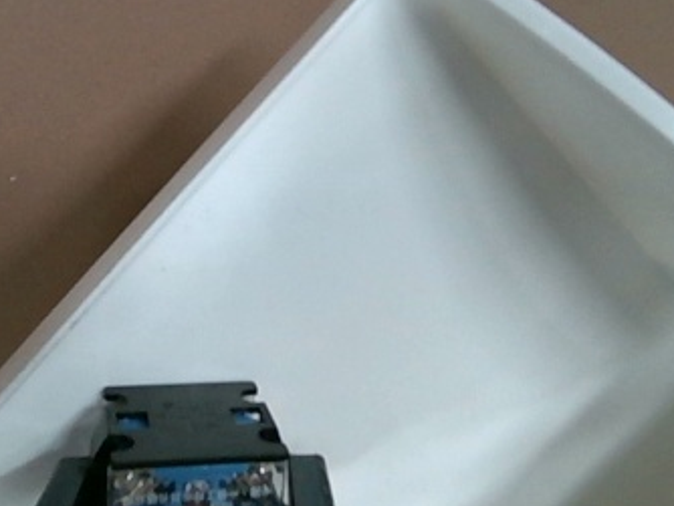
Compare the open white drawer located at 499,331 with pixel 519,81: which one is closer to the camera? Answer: pixel 519,81
